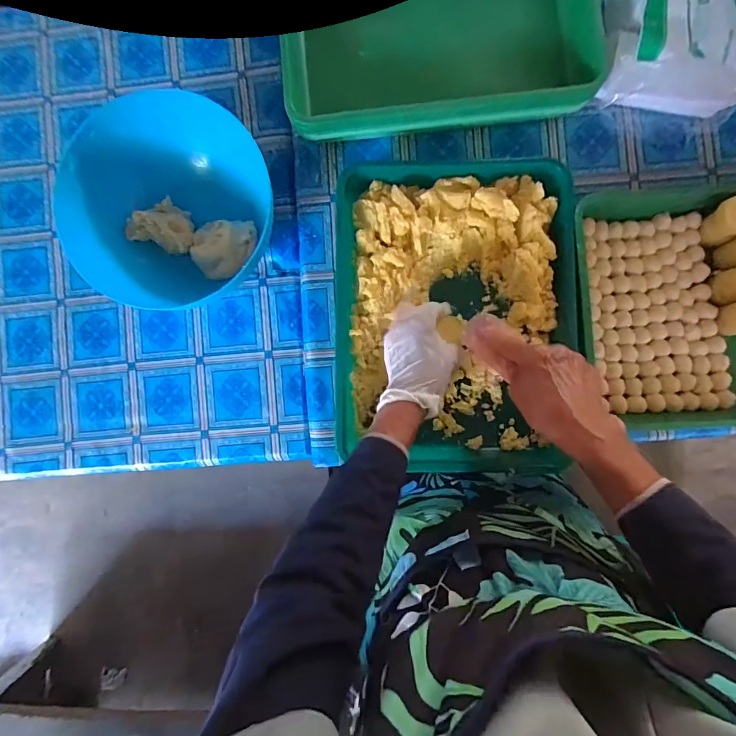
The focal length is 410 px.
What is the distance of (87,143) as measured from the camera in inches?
18.38

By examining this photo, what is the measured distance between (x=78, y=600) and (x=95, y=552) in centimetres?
14.4

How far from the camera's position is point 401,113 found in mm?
503

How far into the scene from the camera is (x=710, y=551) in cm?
28.8

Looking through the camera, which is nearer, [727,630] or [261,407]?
[727,630]

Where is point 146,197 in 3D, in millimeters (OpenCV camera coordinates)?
(-284, -219, 519)

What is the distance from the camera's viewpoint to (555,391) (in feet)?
1.15

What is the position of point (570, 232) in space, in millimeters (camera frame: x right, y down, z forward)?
(231, -155, 465)

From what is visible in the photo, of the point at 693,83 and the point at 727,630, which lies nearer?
the point at 727,630

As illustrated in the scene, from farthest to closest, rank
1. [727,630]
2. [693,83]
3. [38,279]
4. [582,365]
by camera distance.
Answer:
1. [38,279]
2. [693,83]
3. [582,365]
4. [727,630]

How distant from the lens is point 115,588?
3.990 feet

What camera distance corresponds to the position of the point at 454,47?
1.618 ft

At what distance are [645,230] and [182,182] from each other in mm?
574

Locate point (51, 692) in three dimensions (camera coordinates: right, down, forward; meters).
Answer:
(-0.860, 0.881, 1.102)

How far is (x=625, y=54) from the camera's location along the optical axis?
0.46m

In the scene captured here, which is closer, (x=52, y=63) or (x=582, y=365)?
(x=582, y=365)

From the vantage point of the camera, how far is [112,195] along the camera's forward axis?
50.0 centimetres

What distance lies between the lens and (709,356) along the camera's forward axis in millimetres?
472

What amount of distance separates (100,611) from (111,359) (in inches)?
41.55

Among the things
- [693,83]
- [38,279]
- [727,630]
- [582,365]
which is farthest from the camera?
[38,279]

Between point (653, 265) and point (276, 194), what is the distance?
0.48 m

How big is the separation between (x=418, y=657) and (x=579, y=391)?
25.2cm

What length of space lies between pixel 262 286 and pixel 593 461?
0.44 metres
